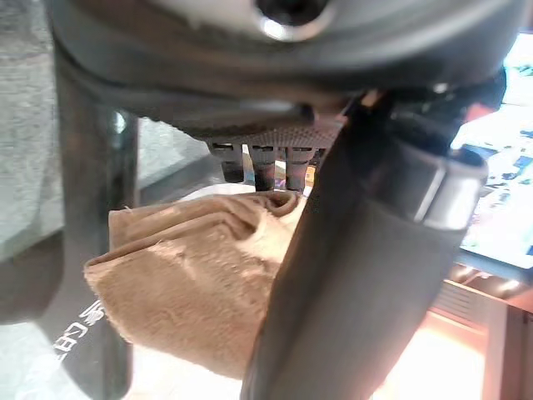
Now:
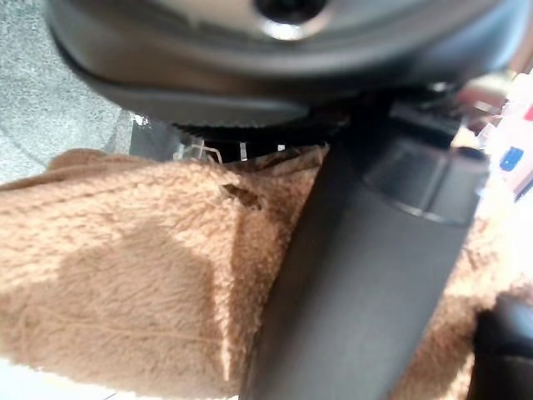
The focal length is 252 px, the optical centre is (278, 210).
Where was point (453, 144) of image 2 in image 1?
on the gripper
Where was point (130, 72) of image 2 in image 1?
on the gripper
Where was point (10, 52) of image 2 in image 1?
out of view
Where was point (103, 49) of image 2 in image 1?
on the gripper
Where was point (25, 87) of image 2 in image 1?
out of view
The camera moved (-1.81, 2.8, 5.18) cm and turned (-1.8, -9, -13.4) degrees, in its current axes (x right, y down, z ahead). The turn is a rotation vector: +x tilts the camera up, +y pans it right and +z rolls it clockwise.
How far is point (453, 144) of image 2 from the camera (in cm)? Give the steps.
In image 1: it moves with the camera, so can't triangulate
Depth ≈ 5.3 cm
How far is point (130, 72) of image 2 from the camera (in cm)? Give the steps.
In image 1: it moves with the camera, so can't triangulate
Depth ≈ 6.0 cm
